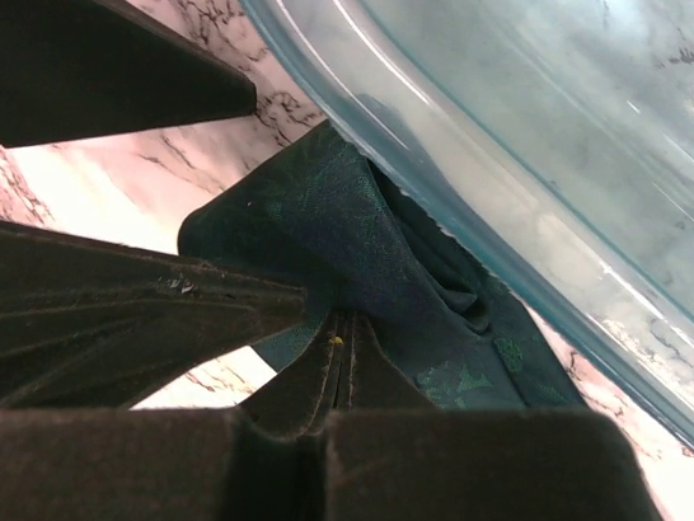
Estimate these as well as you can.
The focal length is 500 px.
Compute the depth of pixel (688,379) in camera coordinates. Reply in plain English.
Pixel (688,379) has a depth from the camera of 14.7 cm.
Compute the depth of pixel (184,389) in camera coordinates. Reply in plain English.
Pixel (184,389) has a depth from the camera of 24.3 cm.
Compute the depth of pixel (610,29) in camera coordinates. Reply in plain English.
Pixel (610,29) has a depth from the camera of 12.2 cm.
